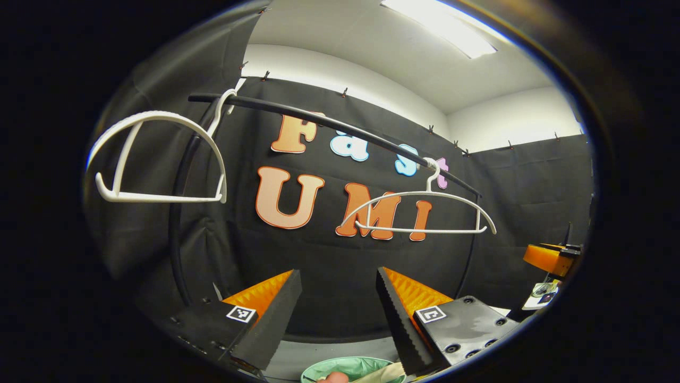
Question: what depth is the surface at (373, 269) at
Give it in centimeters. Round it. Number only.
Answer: 81

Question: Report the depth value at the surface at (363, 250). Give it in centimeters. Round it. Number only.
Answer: 81

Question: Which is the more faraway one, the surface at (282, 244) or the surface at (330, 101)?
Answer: surface at (330, 101)

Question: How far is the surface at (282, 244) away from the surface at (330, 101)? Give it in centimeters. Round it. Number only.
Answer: 98

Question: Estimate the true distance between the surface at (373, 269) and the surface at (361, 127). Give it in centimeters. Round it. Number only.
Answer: 92

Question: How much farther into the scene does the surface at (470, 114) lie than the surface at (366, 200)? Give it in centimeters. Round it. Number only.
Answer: 72

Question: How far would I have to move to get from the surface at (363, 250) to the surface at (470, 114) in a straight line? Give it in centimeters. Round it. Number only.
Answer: 245

